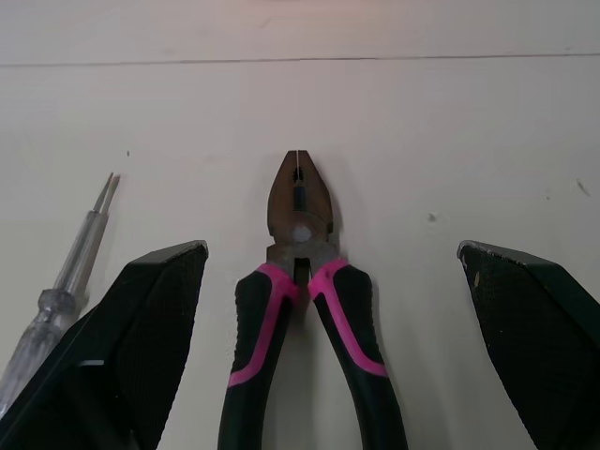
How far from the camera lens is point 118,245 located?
0.548 ft

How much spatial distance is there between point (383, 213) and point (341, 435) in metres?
0.094

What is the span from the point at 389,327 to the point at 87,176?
16.8 centimetres

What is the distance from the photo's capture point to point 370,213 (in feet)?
0.563

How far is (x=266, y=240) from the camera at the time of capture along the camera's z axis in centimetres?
16.7

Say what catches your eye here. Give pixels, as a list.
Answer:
- clear-handled screwdriver (67, 280)

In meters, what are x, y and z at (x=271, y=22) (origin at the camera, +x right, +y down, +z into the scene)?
(-0.021, -0.148, 0.269)

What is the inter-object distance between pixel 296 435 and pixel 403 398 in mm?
38

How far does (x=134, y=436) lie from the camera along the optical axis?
0.061 meters

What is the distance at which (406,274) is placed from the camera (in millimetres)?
151

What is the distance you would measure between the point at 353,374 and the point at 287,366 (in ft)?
0.106

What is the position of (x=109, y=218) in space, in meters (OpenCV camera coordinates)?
(-0.092, -0.003, 0.175)

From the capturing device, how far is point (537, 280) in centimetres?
6.9

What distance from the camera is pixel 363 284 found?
0.417ft

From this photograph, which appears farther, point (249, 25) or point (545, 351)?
point (249, 25)

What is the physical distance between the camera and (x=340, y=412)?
0.409 feet

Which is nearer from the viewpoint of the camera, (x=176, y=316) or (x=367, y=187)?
(x=176, y=316)

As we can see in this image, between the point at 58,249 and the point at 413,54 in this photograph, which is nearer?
the point at 58,249
